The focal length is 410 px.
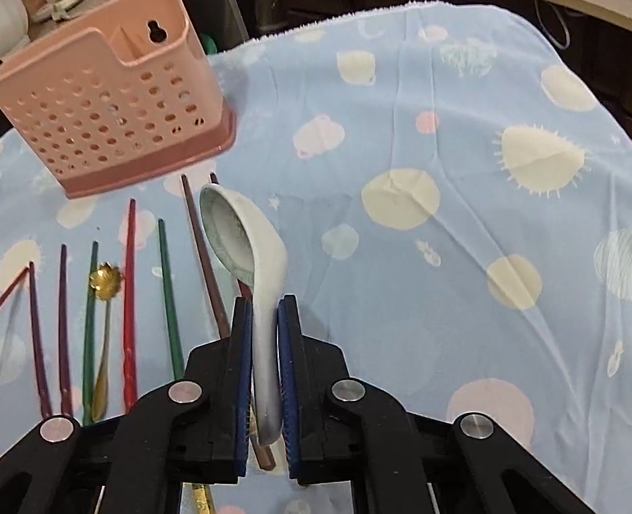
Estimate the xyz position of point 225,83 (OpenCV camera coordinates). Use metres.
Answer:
(-0.087, -0.169, 0.376)

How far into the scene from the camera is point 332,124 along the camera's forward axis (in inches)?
12.91

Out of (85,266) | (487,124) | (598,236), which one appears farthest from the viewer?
(85,266)

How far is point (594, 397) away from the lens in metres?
0.173

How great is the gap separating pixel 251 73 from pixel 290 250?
0.665ft

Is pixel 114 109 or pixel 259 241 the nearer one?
pixel 259 241

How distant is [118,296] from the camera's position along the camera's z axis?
0.912ft

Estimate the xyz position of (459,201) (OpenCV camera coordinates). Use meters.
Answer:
(0.093, -0.034, 0.257)

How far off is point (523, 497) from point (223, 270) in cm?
23.9

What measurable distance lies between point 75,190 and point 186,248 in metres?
0.167

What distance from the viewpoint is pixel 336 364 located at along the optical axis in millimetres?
91

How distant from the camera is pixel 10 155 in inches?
16.69

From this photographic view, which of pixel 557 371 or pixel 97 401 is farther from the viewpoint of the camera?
pixel 97 401

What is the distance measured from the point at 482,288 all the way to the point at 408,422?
6.79 inches

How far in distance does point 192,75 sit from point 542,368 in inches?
12.10

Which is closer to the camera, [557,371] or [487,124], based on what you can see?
[557,371]

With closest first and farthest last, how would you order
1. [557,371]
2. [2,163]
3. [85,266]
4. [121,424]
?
[121,424] < [557,371] < [85,266] < [2,163]

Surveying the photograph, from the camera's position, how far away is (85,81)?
0.260 meters

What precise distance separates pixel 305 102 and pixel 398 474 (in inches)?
13.34

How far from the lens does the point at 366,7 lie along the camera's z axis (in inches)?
28.20

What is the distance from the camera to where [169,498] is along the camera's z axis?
0.175 feet

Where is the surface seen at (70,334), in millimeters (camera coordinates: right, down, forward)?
(-180, 63, 268)

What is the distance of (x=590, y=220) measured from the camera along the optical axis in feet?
0.731
